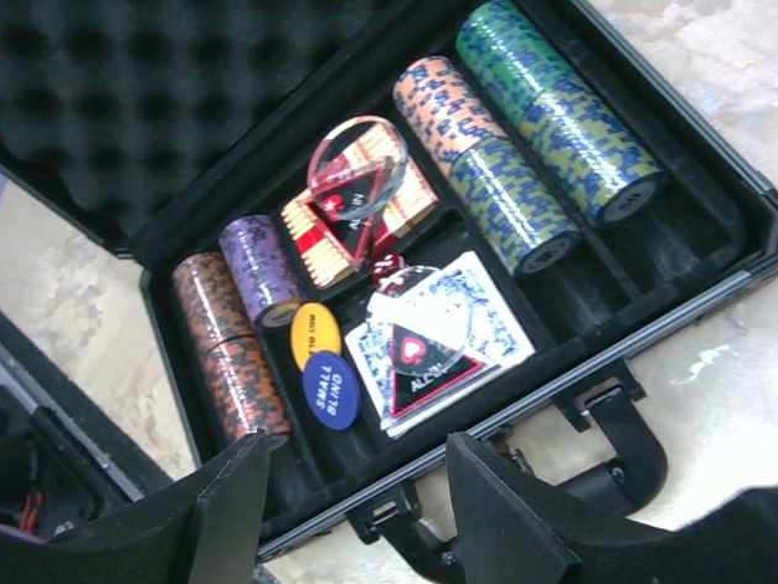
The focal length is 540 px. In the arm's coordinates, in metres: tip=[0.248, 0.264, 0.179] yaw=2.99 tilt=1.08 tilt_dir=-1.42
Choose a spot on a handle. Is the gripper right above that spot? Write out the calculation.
Handle: at (629, 454)
Where the gripper would land: (512, 443)
Gap right in the picture ≈ 0.058 m
Gap up in the picture ≈ -0.006 m
Picture right, in the arm's axes = (cos(yaw), sin(yaw)) = (cos(2.99), sin(2.99)) = (-0.989, 0.151)
Picture up, in the arm's axes = (-sin(yaw), cos(yaw)) = (-0.151, -0.989)
Move = gap right × picture right + gap up × picture up = 0.058 × (-0.989, 0.151) + (-0.006) × (-0.151, -0.989) = (-0.056, 0.015) m
Goal = tip + move = (0.248, 0.264) + (-0.056, 0.015) = (0.192, 0.279) m
Length of the move = √((-0.056)² + 0.015²) = 0.058 m
Lined up (within 0.02 m)? 0.058 ≥ 0.02, so no
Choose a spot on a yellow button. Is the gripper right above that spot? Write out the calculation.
Yellow button: at (314, 333)
Where the gripper would land: (512, 443)
Gap right in the picture ≈ -0.108 m
Gap up in the picture ≈ 0.067 m
Picture right, in the arm's axes = (cos(yaw), sin(yaw)) = (cos(2.99), sin(2.99)) = (-0.989, 0.151)
Picture up, in the arm's axes = (-sin(yaw), cos(yaw)) = (-0.151, -0.989)
Move = gap right × picture right + gap up × picture up = -0.108 × (-0.989, 0.151) + 0.067 × (-0.151, -0.989) = (0.097, -0.083) m
Goal = tip + move = (0.248, 0.264) + (0.097, -0.083) = (0.345, 0.181) m
Length of the move = √(0.097² + (-0.083)²) = 0.128 m
Lined up (within 0.02 m)? 0.128 ≥ 0.02, so no
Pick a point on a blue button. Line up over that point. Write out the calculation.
Blue button: at (330, 389)
Where the gripper would land: (512, 443)
Gap right in the picture ≈ -0.097 m
Gap up in the picture ≈ 0.033 m
Picture right, in the arm's axes = (cos(yaw), sin(yaw)) = (cos(2.99), sin(2.99)) = (-0.989, 0.151)
Picture up, in the arm's axes = (-sin(yaw), cos(yaw)) = (-0.151, -0.989)
Move = gap right × picture right + gap up × picture up = -0.097 × (-0.989, 0.151) + 0.033 × (-0.151, -0.989) = (0.091, -0.047) m
Goal = tip + move = (0.248, 0.264) + (0.091, -0.047) = (0.339, 0.217) m
Length of the move = √(0.091² + (-0.047)²) = 0.102 m
Lined up to begin with (within 0.02 m)? 0.102 ≥ 0.02, so no
